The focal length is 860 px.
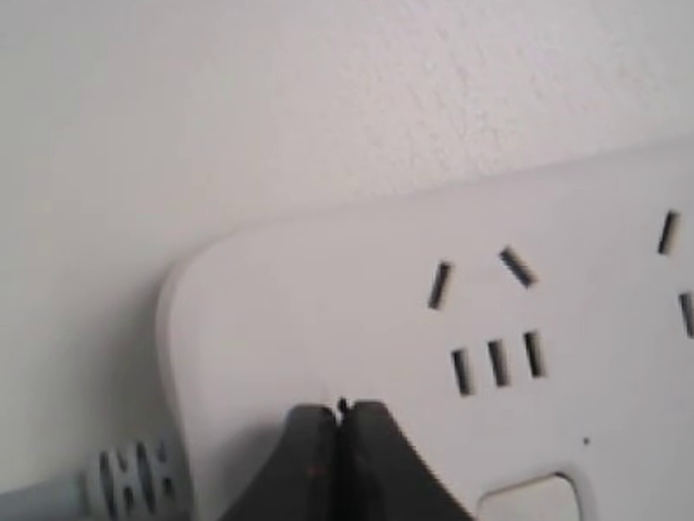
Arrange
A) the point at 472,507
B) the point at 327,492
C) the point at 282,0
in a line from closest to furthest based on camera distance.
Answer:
1. the point at 327,492
2. the point at 472,507
3. the point at 282,0

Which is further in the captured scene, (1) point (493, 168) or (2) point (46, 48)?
(1) point (493, 168)

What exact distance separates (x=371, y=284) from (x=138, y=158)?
0.048m

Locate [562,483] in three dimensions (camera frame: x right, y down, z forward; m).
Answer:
(0.034, 0.035, 0.138)

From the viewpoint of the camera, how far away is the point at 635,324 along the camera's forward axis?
0.469 feet

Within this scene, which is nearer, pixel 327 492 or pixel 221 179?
pixel 327 492

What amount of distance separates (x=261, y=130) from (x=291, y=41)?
0.018 metres

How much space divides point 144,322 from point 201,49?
1.94 inches

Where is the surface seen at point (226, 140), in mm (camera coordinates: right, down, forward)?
(-21, -21, 153)

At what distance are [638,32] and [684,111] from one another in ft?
0.061

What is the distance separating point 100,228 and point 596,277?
0.083 m

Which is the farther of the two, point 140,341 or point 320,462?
point 140,341

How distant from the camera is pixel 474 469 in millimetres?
133

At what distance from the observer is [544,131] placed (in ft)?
0.557

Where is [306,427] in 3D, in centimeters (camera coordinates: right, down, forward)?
(-0.5, 2.1, 10.6)

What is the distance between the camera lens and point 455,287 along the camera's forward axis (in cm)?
13.5

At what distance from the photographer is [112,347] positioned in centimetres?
14.5

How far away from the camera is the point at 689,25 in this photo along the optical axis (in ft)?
0.590

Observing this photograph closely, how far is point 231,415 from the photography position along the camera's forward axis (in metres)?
0.124

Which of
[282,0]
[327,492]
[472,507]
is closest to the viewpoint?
[327,492]

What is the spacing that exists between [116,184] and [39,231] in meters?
0.015

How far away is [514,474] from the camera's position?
135 mm

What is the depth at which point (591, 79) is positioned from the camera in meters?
0.173
